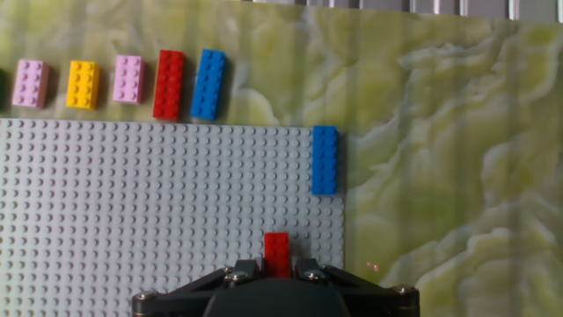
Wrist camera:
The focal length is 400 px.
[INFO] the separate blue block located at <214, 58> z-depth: 0.277m
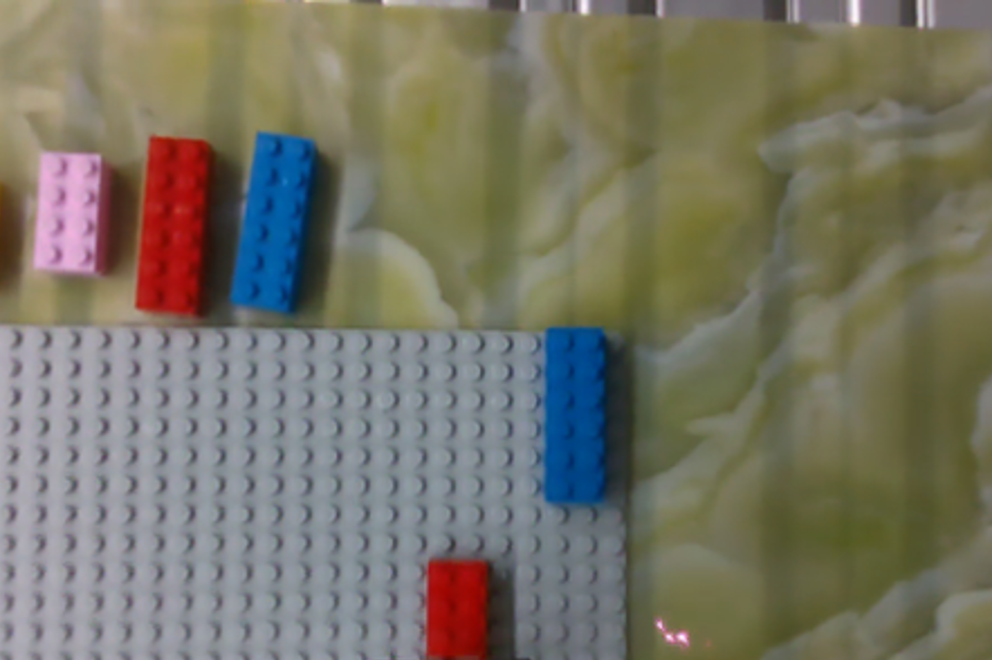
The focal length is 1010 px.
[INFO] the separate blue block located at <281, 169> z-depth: 0.277m
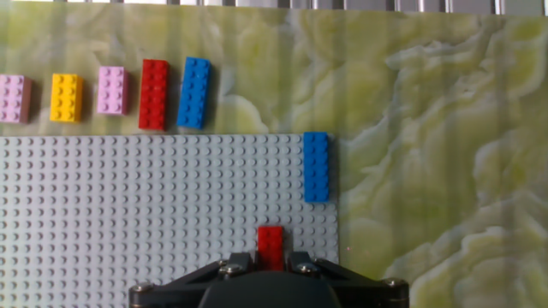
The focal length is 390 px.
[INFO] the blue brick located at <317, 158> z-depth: 0.263m
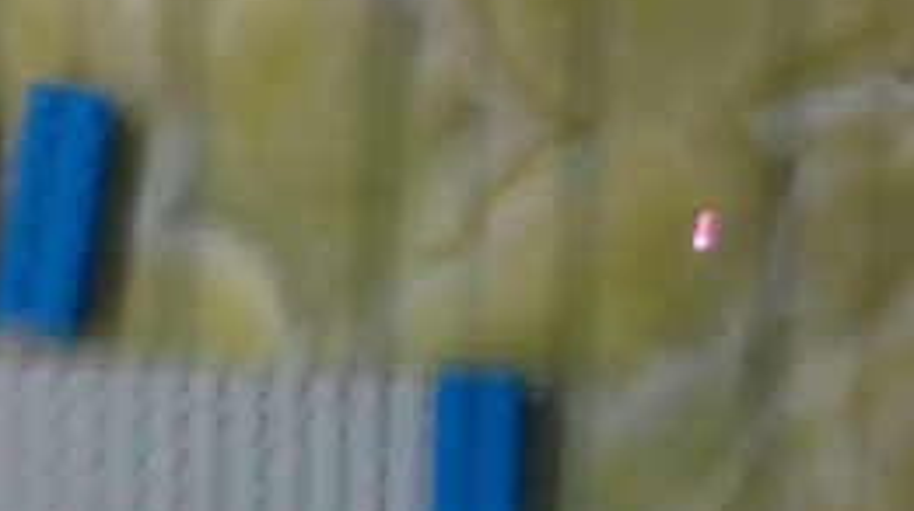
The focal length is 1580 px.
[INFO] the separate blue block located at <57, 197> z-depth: 0.297m
